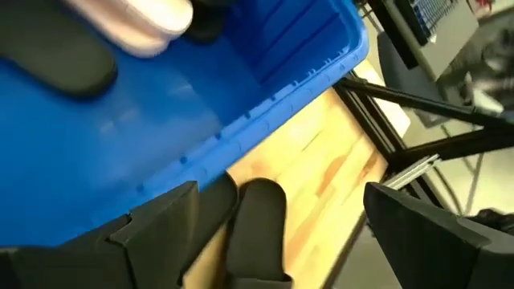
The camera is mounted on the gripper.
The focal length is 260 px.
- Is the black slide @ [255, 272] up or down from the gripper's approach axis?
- You'd move down.
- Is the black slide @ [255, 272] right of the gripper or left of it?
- Left.
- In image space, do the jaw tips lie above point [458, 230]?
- Yes.
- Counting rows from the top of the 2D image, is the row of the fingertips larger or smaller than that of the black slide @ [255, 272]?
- The row number is smaller for the fingertips.
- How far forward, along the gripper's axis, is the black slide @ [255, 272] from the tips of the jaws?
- Something like 5.5in.
